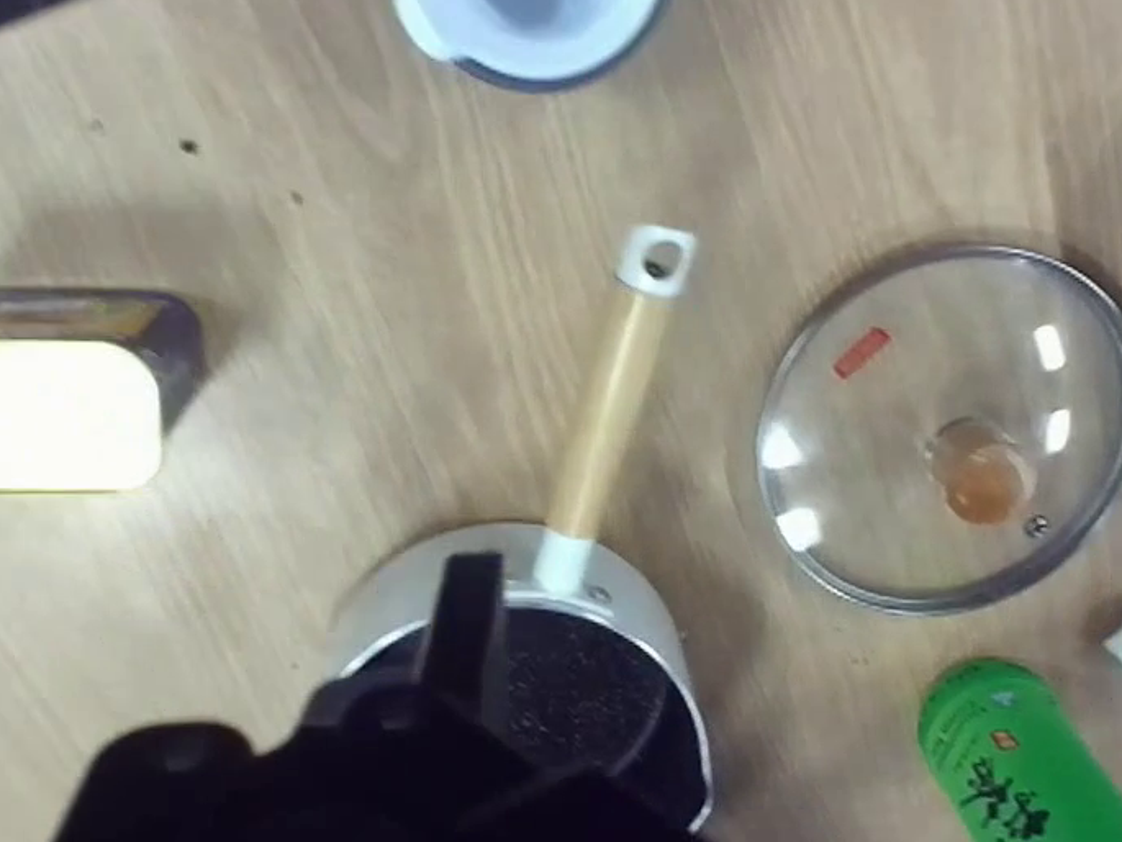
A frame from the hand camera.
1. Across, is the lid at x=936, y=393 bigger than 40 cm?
Nope
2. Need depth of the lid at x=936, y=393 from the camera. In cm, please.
52.3 cm
